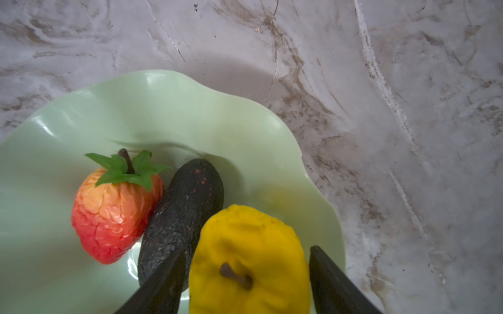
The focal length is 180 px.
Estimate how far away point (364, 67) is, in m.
0.17
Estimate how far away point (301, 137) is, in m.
0.17
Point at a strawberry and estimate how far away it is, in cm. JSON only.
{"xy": [119, 193], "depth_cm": 10.6}
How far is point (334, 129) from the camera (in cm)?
17.0
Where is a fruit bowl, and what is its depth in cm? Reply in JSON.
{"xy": [154, 111], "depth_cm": 11.7}
